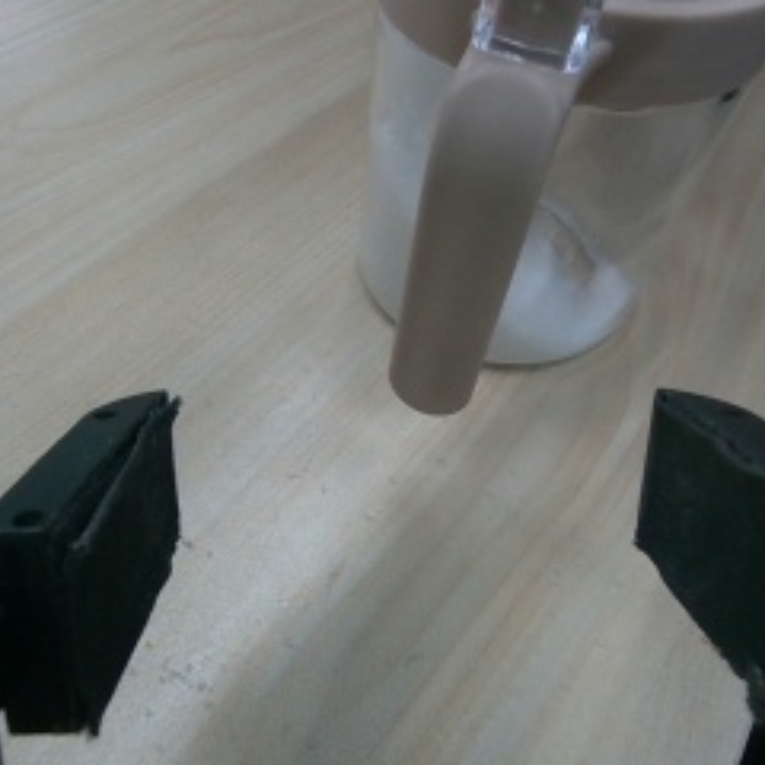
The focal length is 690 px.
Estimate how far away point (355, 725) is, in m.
0.13
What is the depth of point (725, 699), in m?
0.14
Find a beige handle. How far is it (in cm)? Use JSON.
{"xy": [508, 100], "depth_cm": 10.0}
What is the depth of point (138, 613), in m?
0.08
